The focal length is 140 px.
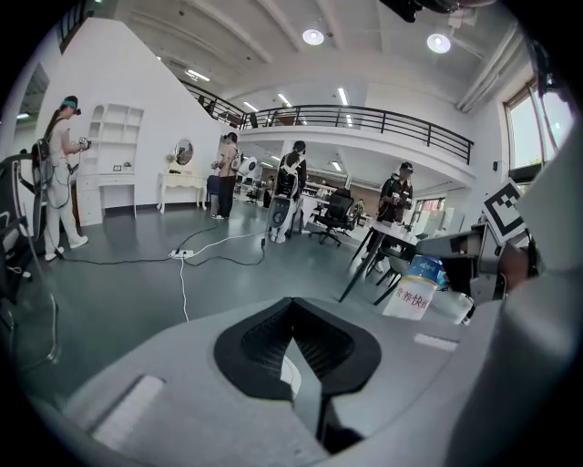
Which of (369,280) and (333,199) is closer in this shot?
(369,280)

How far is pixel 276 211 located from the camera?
1974 mm

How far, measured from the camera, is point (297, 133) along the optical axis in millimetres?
3871

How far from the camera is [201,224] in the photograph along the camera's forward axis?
83.66 inches

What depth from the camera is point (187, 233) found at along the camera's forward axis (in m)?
1.71

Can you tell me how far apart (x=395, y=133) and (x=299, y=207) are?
3546mm

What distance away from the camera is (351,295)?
129.4 centimetres

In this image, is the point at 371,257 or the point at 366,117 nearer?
the point at 371,257

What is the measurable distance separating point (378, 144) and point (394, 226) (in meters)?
2.93

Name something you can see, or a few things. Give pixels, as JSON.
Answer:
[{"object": "bottle", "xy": [412, 294]}]

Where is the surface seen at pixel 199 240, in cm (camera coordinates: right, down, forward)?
(-116.9, 13.4, 162.6)

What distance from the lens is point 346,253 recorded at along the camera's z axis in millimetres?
2437

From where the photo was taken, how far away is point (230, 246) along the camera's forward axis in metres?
1.70

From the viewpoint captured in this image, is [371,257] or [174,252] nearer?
[371,257]

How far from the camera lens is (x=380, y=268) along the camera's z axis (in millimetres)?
1963

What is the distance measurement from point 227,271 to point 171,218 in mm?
1799

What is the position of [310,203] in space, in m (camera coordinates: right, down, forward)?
(0.372, -0.466, 2.394)

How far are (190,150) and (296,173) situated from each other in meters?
2.68
